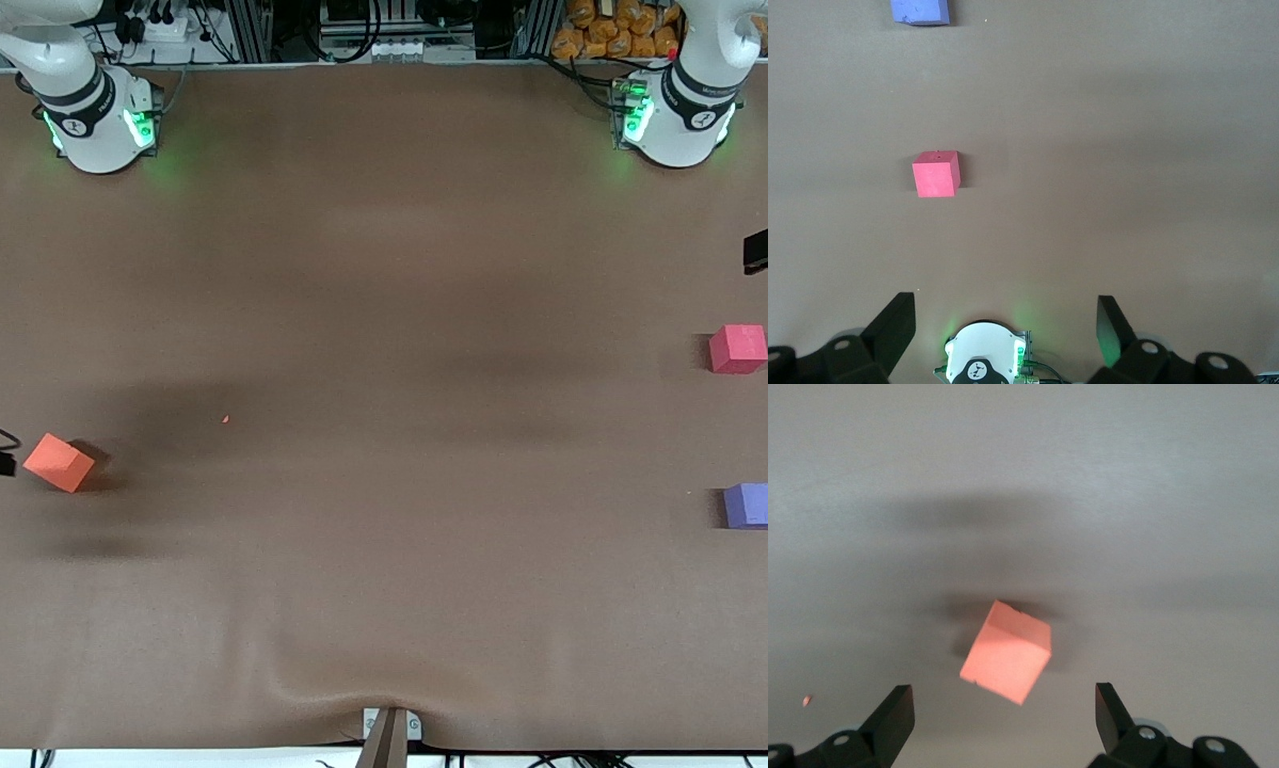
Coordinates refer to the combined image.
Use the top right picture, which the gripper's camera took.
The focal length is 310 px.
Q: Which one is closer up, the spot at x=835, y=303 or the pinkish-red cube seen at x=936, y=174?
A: The pinkish-red cube seen at x=936, y=174
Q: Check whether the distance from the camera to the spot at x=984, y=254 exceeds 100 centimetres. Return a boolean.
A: False
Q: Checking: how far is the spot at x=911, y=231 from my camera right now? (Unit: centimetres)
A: 59.7 centimetres
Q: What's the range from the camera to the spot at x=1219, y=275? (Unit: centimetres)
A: 66.3 centimetres
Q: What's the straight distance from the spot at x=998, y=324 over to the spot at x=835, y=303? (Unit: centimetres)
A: 35.9 centimetres
